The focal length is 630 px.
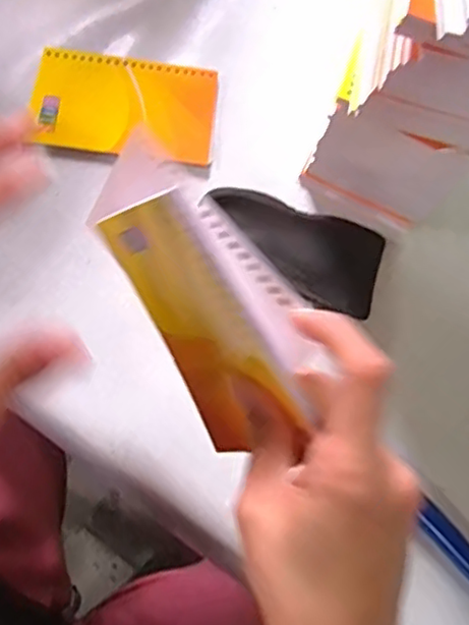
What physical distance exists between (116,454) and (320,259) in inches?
6.67

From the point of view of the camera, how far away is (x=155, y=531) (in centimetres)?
107.7

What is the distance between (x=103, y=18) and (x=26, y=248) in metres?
0.199

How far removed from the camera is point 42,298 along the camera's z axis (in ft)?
1.314

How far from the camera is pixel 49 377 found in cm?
22.6

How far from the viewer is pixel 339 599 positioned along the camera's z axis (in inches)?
10.13

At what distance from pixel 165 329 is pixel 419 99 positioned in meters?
0.169

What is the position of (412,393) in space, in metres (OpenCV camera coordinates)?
(0.102, 0.042, 0.406)

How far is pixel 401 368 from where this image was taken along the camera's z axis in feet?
1.345

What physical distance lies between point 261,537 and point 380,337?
0.582 feet

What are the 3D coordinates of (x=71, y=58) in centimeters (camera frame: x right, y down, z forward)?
(-11.9, -18.4, 42.5)

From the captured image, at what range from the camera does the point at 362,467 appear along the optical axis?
0.822 ft

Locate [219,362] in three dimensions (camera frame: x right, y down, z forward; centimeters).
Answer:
(-0.9, 2.1, 30.9)

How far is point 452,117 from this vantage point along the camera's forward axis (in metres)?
0.318

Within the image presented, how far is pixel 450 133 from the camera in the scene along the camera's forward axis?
13.08 inches

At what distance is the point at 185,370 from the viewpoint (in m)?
0.328

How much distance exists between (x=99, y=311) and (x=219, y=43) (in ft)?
0.766
